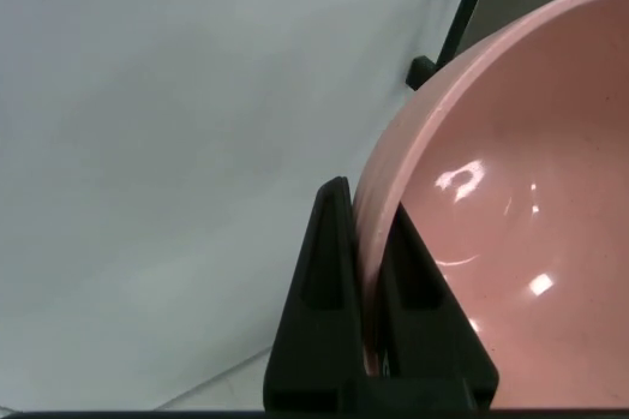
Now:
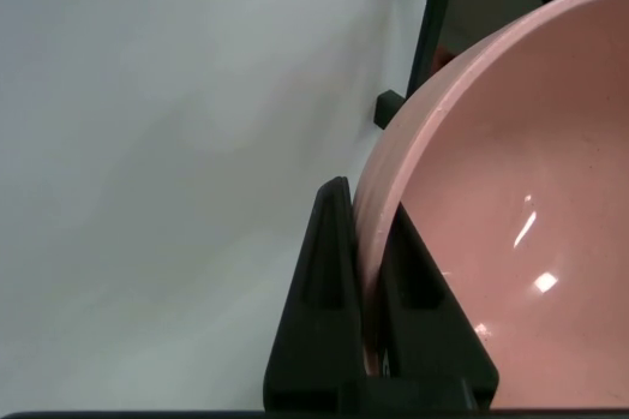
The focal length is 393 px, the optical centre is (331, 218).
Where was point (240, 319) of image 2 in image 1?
[267, 226]
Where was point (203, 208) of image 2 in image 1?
[271, 101]
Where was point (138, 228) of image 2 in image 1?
[223, 101]
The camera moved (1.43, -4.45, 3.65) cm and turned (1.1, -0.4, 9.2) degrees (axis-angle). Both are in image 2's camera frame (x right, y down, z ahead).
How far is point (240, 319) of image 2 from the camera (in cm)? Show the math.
Match in image 1: (267, 226)
Lens distortion: small
Without the rotation = (267, 226) rotated by (-1.1, 0.4, -9.2) degrees = (272, 243)
Parallax in y = 243 - 319 = -76 px
Pixels from centre = 243 - 218 = 25 px
Depth = (focal length * move down - pixels from centre * move ahead) / parallax = (393 * (-4.45) - 25 * 3.65) / (-76) = (-1748.85 - 91.25) / (-76) = -1840.1 / (-76) = 24.2 cm
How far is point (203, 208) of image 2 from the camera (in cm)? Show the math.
Match in image 1: (271, 101)
Lens distortion: small
Without the rotation = (271, 101) rotated by (-1.1, 0.4, -9.2) degrees = (257, 120)
Parallax in y = 120 - 208 = -88 px
Pixels from centre = 120 - 218 = -98 px
Depth = (focal length * move down - pixels from centre * move ahead) / parallax = (393 * (-4.45) - (-98) * 3.65) / (-88) = (-1748.85 - (-357.7)) / (-88) = -1391.15 / (-88) = 15.8 cm
